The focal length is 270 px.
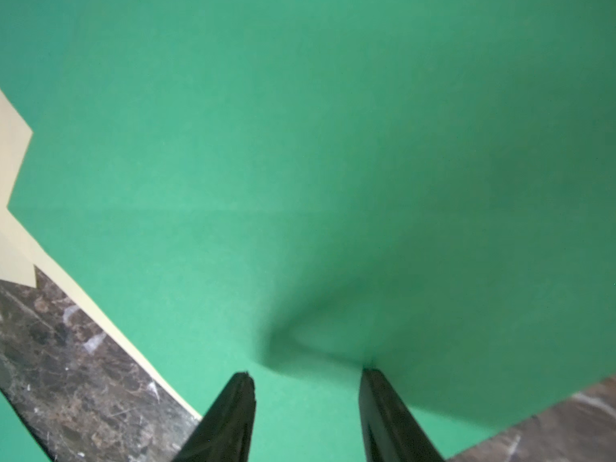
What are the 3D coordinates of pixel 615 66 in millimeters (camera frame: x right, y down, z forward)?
(71, -36, 63)

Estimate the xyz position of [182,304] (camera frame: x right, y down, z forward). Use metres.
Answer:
(-0.051, 0.028, 0.109)

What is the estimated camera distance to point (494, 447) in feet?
0.303

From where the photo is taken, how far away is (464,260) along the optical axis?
81 millimetres

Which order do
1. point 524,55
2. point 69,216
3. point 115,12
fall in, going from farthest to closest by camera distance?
point 69,216 > point 115,12 > point 524,55

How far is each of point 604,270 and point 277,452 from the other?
0.421 feet

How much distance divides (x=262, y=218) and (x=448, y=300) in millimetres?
64

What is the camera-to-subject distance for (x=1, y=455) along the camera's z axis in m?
0.172

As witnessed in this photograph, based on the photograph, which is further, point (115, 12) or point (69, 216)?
point (69, 216)

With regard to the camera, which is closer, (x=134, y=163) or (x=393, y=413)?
(x=393, y=413)

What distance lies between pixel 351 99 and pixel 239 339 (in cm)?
8.9

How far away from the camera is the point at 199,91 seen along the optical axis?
8.7 cm

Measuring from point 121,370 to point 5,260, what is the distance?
0.246 ft

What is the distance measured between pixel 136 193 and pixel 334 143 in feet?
0.251

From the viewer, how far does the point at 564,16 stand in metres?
0.063

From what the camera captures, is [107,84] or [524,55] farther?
[107,84]

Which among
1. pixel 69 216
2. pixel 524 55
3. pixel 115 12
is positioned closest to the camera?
pixel 524 55

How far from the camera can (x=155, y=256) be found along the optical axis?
0.350 ft

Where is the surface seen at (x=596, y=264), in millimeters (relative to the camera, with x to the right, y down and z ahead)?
(77, 8, 73)

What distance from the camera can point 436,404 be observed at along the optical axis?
0.307 feet

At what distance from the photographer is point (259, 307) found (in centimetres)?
10.1

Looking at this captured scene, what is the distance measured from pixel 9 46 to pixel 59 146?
0.120 feet

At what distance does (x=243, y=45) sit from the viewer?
8.1 cm
